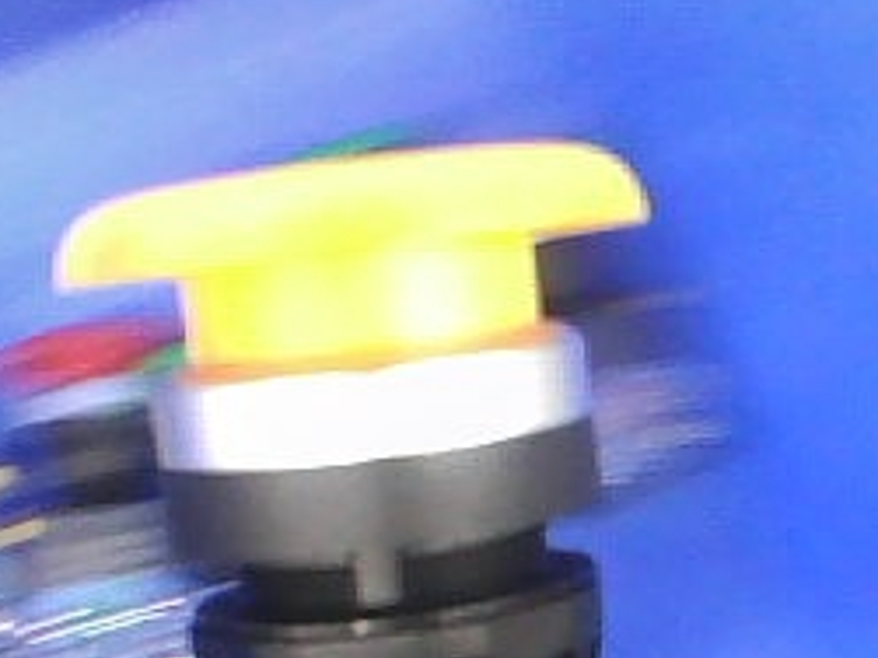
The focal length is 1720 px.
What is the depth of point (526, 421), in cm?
10.8
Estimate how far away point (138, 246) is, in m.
0.105
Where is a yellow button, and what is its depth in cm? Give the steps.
Location: (390, 257)
Opposite edges: (342, 157), (366, 363)
Size in pixels = sqrt((366 - 342)**2 + (363 - 157)**2) = 207 px
True size ~ 1.2 cm
Depth = focal length * true size / size in pixels = 1720 * 1.2 / 207 = 10.0 cm
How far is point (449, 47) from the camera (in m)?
0.403
